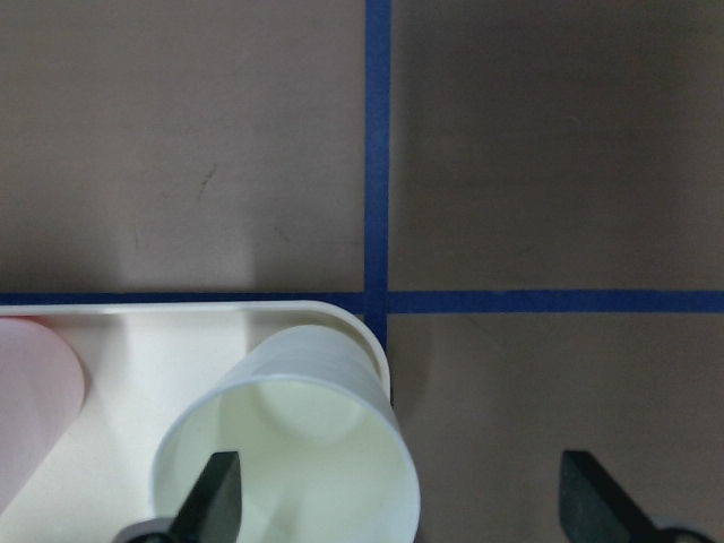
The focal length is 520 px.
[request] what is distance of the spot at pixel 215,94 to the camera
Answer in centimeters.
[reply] Approximately 20.6 cm.
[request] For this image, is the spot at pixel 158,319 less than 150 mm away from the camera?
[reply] No.
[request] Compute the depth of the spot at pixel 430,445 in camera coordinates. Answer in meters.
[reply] Approximately 0.237 m.
